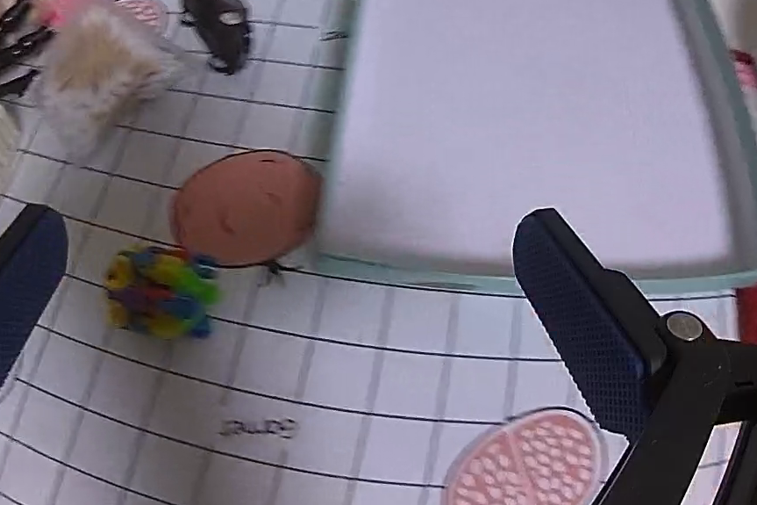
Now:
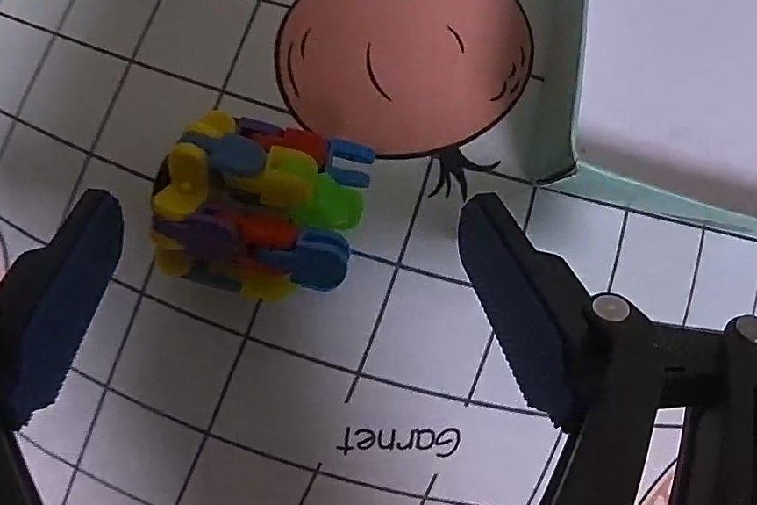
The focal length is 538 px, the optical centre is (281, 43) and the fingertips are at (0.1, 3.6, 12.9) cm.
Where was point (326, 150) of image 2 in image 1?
[192, 259]
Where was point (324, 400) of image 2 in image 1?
[210, 404]
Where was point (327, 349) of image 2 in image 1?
[210, 373]
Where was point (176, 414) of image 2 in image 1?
[127, 420]
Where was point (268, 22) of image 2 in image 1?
[167, 198]
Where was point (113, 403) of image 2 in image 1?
[89, 418]
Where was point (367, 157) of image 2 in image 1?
[218, 264]
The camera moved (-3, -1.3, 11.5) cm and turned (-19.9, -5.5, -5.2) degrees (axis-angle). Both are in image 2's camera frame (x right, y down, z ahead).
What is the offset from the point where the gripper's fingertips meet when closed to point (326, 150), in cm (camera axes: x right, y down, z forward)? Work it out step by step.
Same point in image 1: (192, 259)
Lens distortion: too large to triangulate
Estimated depth ≈ 11.1 cm
Right of the camera = (x − centre x) × depth / focal length = (326 − 281) × 11.1 / 538 = 0.9 cm
Down from the camera = (y − centre y) × depth / focal length = (150 − 43) × 11.1 / 538 = 2.2 cm
From the fingertips = (right, down, depth) − fingertips = (0.9, 2.2, 11.1) − (0.1, 3.6, 12.9) = (0.8, -1.4, -1.8) cm
If I closed now, would that point be between the fingertips? no
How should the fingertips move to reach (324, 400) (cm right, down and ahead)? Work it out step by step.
Same point in image 1: (210, 404)
Lens distortion: too large to triangulate
Estimated depth ≈ 11.0 cm
Right of the camera ≈ 1.0 cm
Down from the camera ≈ 8.7 cm
From the fingertips = (right, down, depth) − fingertips = (1.0, 8.7, 11.0) − (0.1, 3.6, 12.9) = (0.9, 5.1, -1.9) cm
If I closed now, would that point be between the fingertips? no
